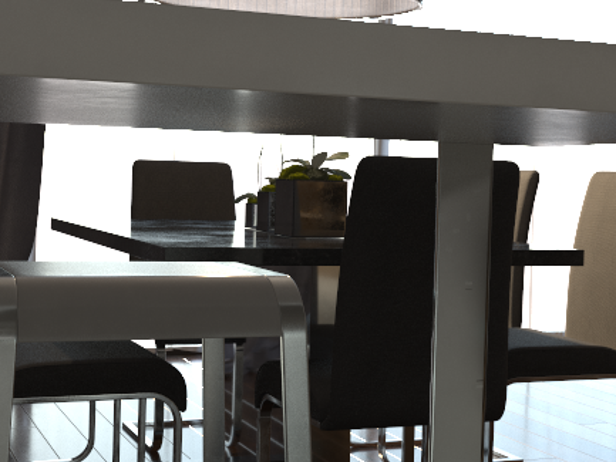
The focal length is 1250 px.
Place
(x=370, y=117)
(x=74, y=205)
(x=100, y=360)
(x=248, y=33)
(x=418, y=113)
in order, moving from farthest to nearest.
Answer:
(x=74, y=205) → (x=100, y=360) → (x=370, y=117) → (x=418, y=113) → (x=248, y=33)

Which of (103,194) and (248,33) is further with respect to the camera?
(103,194)

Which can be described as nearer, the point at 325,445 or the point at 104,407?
the point at 325,445

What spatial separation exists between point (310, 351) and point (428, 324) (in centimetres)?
65

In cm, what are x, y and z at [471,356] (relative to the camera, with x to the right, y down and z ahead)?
(18, 14, 139)

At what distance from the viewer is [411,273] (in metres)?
2.56

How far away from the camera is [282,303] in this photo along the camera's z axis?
4.68 feet

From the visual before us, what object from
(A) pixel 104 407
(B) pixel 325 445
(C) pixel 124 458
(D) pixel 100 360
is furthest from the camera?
(A) pixel 104 407

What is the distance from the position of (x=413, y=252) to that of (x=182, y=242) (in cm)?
59

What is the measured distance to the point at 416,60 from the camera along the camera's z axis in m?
0.68

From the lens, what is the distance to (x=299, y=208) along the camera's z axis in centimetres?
323

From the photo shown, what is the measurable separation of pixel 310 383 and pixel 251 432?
101 centimetres

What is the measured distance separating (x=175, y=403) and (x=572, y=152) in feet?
15.9

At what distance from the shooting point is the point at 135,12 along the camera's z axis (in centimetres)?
63

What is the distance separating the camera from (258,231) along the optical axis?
3587mm

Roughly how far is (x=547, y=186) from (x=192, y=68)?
268 inches

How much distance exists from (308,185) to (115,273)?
1816mm

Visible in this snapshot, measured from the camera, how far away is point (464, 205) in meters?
1.38

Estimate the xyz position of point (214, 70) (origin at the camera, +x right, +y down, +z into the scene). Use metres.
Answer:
(-0.05, -0.08, 0.65)

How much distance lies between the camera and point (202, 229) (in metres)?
3.58

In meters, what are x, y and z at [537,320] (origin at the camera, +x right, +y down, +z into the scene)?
(1.35, 0.53, 7.28)

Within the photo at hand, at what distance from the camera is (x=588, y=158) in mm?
7347

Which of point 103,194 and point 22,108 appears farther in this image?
point 103,194
